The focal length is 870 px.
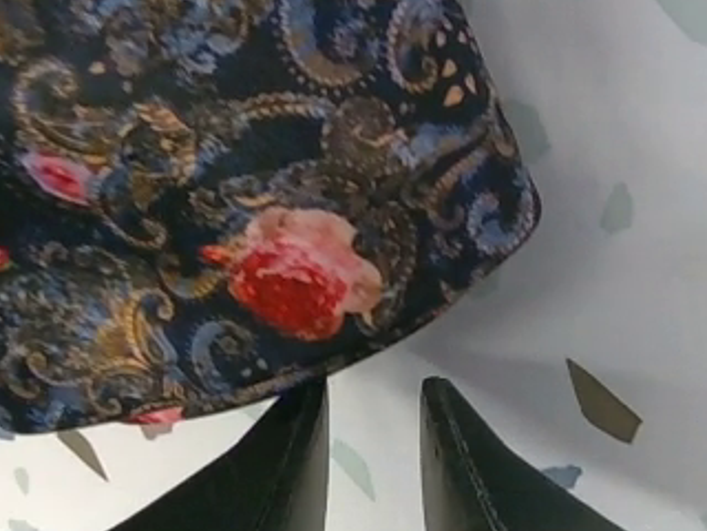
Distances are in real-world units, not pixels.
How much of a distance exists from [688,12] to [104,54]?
81 millimetres

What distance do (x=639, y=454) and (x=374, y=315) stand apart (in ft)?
0.225

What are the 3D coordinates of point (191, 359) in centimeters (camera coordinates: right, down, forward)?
(-2.2, 1.3, 11.9)

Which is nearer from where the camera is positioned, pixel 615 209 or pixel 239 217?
pixel 239 217

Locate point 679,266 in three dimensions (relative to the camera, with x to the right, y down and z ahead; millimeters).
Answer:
(52, 0, 138)

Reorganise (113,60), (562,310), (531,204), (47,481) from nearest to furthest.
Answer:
1. (113,60)
2. (531,204)
3. (562,310)
4. (47,481)

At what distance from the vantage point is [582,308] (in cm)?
14.8

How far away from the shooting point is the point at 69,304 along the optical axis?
0.120 m

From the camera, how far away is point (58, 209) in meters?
0.110

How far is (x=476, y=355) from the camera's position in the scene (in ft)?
0.526

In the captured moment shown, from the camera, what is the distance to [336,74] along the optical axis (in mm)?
103

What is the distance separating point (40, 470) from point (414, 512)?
0.107 m

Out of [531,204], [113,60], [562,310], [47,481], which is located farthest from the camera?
[47,481]

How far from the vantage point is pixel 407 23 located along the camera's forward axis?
10.5 centimetres

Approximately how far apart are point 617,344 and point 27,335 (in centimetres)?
9.5

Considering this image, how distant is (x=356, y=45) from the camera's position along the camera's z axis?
10.3 centimetres

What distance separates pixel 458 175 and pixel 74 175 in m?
0.048

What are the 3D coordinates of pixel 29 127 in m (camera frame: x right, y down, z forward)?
(-0.038, -0.016, 0.102)

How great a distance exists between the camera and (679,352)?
0.143 m

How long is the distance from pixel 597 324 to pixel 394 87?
6.4 cm

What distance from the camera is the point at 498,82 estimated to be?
0.139 metres

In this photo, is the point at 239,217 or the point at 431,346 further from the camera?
the point at 431,346

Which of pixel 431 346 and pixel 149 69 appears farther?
pixel 431 346
